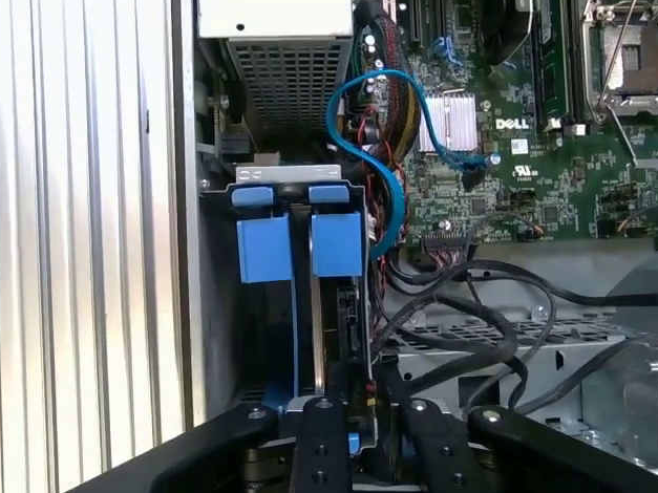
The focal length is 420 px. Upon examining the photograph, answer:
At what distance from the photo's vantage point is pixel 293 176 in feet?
0.570

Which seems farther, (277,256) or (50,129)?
(50,129)

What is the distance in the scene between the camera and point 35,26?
0.320 metres

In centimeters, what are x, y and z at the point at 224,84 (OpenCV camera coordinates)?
(-4.9, -7.6, 19.6)

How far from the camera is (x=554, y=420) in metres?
0.234

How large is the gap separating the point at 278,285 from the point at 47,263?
177mm

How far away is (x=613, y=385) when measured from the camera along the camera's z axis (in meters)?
0.210

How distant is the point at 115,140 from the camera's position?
1.057 feet

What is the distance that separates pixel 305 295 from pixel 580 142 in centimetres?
27.2

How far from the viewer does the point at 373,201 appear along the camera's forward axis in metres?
0.240

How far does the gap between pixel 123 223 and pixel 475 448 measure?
0.303m

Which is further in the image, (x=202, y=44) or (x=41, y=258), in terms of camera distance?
(x=41, y=258)

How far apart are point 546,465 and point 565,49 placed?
0.321 m

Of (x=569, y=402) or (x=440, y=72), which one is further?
(x=440, y=72)

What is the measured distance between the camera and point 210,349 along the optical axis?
0.180m

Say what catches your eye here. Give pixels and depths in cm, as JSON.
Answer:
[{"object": "disk", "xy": [347, 329], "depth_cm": 17.7}]

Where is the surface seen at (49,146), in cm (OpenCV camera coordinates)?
(-21.5, -7.7, 31.7)

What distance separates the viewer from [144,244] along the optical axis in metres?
0.320
